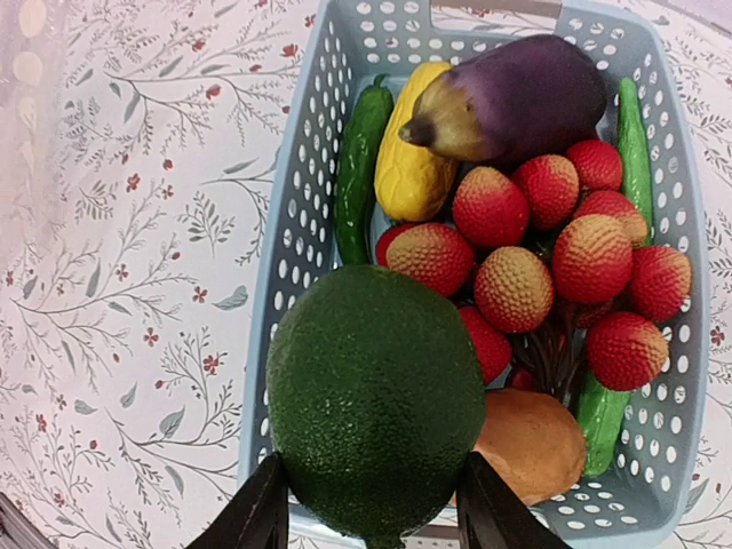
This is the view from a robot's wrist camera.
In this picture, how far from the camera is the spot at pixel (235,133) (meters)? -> Approximately 0.282 meters
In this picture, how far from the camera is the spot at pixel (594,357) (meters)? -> Approximately 0.149 meters
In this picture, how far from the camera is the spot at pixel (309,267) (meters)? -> Approximately 0.208 meters
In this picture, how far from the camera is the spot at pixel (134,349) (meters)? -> Approximately 0.261 meters
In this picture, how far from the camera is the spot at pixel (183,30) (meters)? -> Approximately 0.322 meters
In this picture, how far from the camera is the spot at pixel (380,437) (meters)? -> Approximately 0.077 meters
